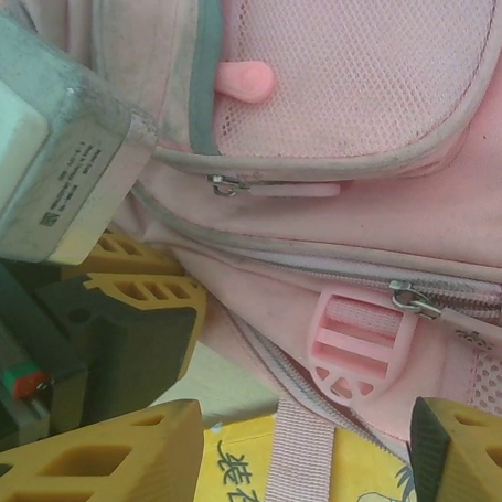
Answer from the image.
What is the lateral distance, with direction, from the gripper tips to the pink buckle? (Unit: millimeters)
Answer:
Close to 14 mm to the right.
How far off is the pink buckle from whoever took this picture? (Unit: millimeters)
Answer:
Approximately 138 mm.
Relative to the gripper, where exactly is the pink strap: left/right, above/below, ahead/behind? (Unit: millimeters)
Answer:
I'd say 4 mm to the left, 75 mm down and 50 mm forward.
